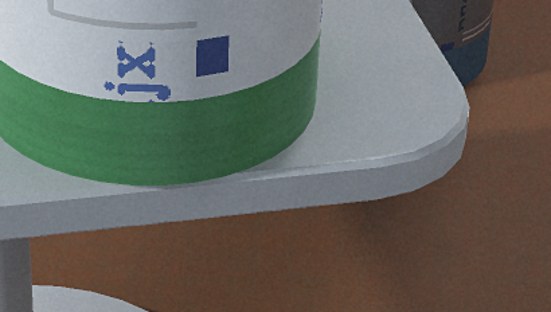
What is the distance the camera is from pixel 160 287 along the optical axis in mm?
418

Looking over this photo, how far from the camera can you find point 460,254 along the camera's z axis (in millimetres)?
433

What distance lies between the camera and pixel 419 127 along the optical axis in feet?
0.88

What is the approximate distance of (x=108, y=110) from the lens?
24.5 centimetres

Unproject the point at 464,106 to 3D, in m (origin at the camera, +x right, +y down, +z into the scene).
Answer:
(0.032, -0.008, 0.275)

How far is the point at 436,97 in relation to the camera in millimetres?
277

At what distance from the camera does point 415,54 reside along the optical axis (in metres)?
0.29

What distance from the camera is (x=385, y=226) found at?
443mm

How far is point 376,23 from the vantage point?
297mm

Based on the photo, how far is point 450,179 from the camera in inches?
18.20
